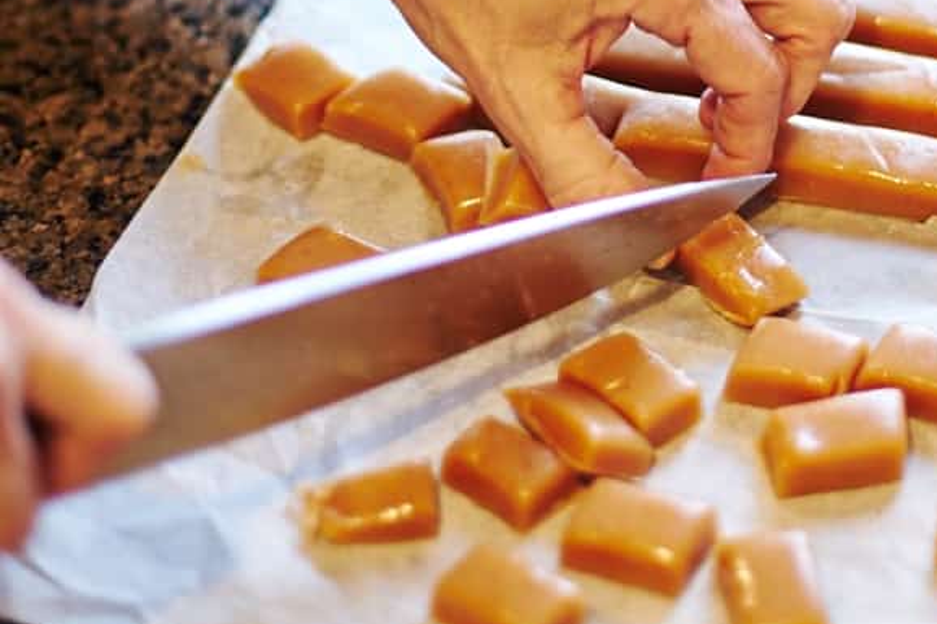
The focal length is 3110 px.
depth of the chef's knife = 676 millimeters
